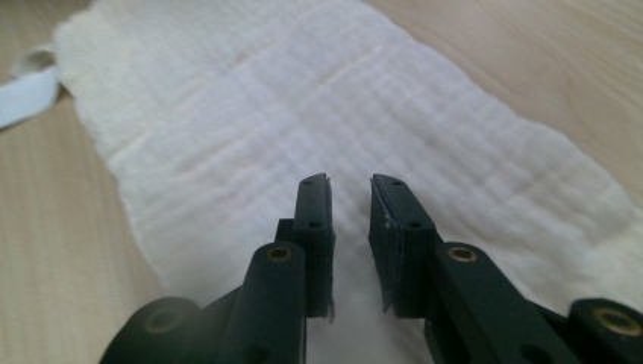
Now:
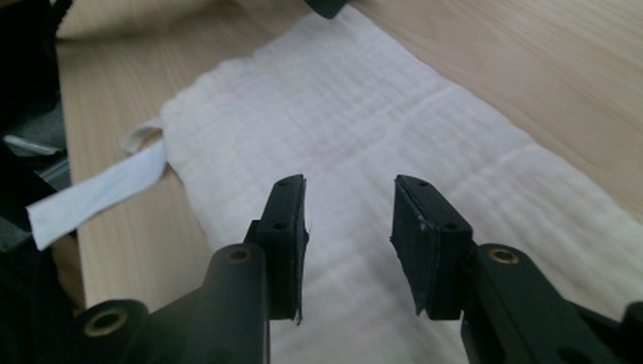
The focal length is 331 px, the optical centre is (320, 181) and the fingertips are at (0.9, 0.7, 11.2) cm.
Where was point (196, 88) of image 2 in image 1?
[92, 11]
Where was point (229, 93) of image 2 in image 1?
[128, 13]
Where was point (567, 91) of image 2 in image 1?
[497, 27]
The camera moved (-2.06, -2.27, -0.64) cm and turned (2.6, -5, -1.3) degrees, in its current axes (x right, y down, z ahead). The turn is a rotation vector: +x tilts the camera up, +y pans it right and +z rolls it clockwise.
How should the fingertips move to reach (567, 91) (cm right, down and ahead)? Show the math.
In image 1: (497, 27)
Lens distortion: small
Without the rotation = (497, 27) rotated by (-2.6, 5, 1.3) degrees = (535, 42)
Shift in y = 42 - 91 = -49 px
Pixels from centre = 42 - 181 = -139 px
Depth = (focal length × move down - pixels from centre × move ahead) / shift = (331 × (-2.27) - (-139) × (-0.64)) / (-49) = (-751.37 - 88.96) / (-49) = -840.33 / (-49) = 17.1 cm
Right of the camera = (x - centre x) × depth / focal length = (567 - 320) × 17.1 / 331 = 12.8 cm
Down from the camera = (y - centre y) × depth / focal length = (91 - 181) × 17.1 / 331 = -4.6 cm
From the fingertips = (right, down, depth) - fingertips = (12.8, -4.6, 17.1) - (0.9, 0.7, 11.2) = (11.9, -5.3, 5.9) cm
Would closing now pinch that exact spot? no
